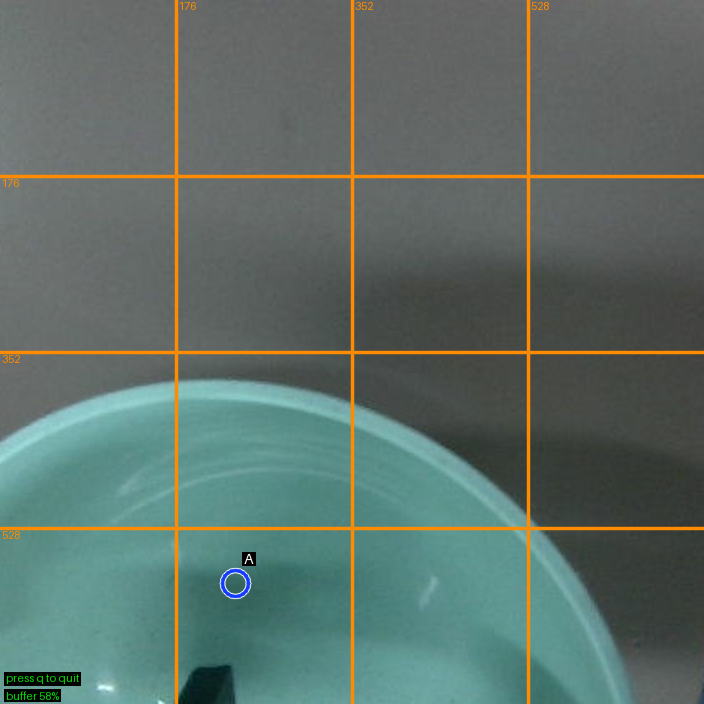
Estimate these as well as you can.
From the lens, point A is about 0.192 meters away.
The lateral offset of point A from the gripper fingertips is 0.055 meters to the left.
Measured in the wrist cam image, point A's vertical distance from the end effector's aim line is 0.009 meters up.
